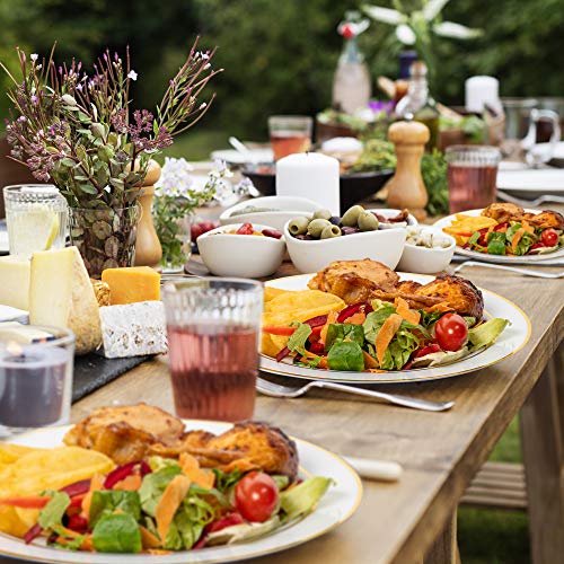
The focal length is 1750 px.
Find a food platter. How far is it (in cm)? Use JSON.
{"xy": [414, 375], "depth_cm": 162.1}
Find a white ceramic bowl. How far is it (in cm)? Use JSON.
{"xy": [346, 248], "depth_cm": 204.0}
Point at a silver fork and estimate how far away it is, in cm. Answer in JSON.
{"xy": [349, 389], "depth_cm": 158.7}
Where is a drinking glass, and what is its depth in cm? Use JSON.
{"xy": [213, 346], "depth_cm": 147.2}
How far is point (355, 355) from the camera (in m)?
1.64
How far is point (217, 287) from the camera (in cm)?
148.1
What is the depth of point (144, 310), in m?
1.71
